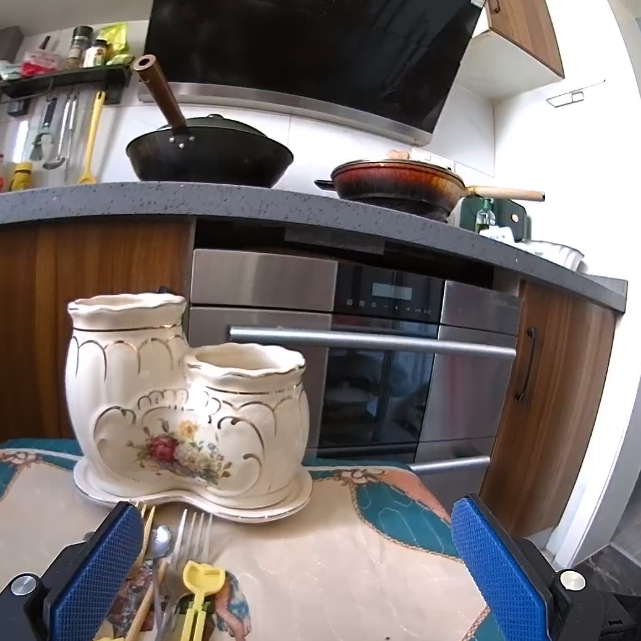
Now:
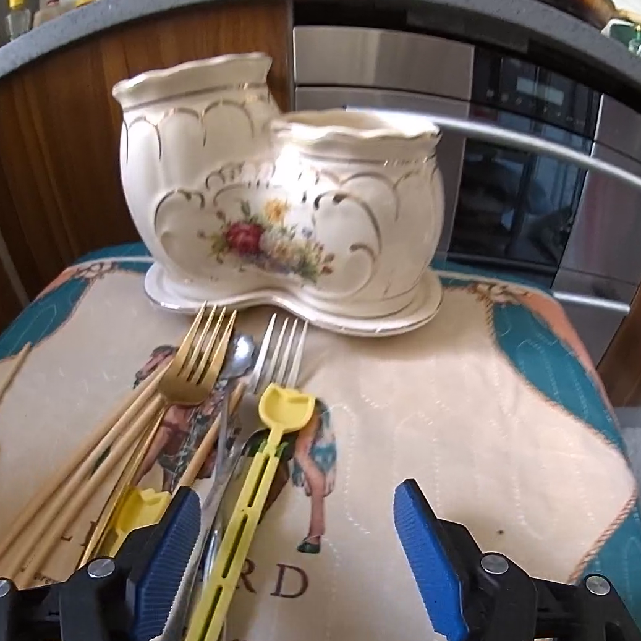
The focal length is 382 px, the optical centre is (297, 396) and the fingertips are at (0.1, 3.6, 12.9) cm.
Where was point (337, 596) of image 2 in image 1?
out of view
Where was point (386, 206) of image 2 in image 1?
[267, 425]
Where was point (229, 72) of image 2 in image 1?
[158, 315]
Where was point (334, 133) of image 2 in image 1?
[231, 373]
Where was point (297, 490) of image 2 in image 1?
[223, 634]
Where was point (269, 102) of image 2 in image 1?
[183, 339]
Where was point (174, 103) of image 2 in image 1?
[117, 335]
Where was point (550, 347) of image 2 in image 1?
[406, 508]
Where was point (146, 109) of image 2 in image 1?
[95, 334]
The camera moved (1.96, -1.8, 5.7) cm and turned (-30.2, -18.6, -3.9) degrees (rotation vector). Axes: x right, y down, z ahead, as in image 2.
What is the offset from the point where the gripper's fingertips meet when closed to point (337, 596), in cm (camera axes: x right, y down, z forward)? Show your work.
Match in image 1: out of view, so can't triangulate
Estimated depth ≈ 12.1 cm
Right of the camera ≈ 1.4 cm
Down from the camera ≈ 7.1 cm
Offset = (right, down, depth) - fingertips = (1.4, 7.1, 12.1) - (0.1, 3.6, 12.9) = (1.3, 3.5, -0.8) cm
Between the fingers? no
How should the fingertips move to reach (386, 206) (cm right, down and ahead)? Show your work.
Match in image 1: (267, 425)
Lens distortion: too large to triangulate
Estimated depth ≈ 14.1 cm
Right of the camera ≈ 3.6 cm
Down from the camera ≈ -7.8 cm
Offset = (right, down, depth) - fingertips = (3.6, -7.8, 14.1) - (0.1, 3.6, 12.9) = (3.5, -11.4, 1.2) cm
Between the fingers? no
